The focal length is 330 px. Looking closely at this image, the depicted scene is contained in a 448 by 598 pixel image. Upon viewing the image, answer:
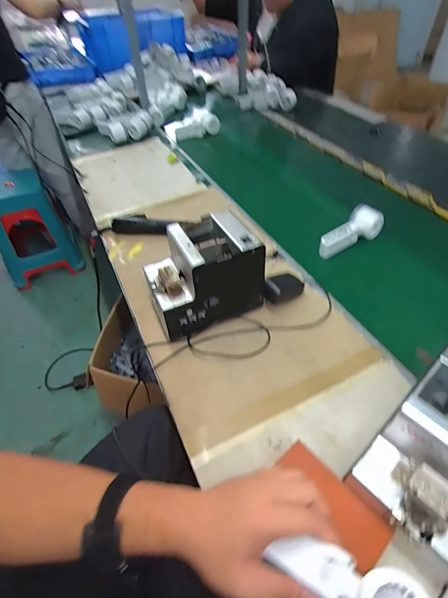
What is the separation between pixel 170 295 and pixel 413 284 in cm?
50.9

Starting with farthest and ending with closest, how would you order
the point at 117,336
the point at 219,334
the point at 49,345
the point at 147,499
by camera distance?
the point at 49,345 > the point at 117,336 > the point at 219,334 > the point at 147,499

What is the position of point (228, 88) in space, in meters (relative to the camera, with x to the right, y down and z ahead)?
(0.027, -1.133, 1.789)

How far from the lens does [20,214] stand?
1.935 metres

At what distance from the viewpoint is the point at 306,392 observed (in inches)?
19.64

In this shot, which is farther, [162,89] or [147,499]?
[162,89]

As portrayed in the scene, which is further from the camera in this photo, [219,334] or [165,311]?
[219,334]

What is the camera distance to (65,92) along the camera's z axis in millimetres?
2140

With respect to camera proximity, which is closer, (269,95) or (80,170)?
(80,170)

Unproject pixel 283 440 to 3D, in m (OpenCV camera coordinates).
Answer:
(0.082, 0.194, 0.455)

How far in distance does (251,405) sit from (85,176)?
1008 millimetres

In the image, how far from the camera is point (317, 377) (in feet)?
1.691

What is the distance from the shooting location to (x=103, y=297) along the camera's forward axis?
1069 mm

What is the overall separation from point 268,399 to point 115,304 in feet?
2.461

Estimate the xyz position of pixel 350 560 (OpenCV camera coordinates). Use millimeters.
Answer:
(114, 234, 297)

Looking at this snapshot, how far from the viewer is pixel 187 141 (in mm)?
1312

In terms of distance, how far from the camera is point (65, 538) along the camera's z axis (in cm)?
31.5

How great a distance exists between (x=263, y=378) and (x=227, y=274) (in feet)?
0.574

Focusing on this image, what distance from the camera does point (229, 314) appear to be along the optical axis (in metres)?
0.595

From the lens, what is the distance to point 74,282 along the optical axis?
6.869 feet

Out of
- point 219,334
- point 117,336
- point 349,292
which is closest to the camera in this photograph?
point 219,334

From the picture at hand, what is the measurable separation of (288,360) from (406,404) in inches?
9.11

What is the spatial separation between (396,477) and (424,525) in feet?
0.142
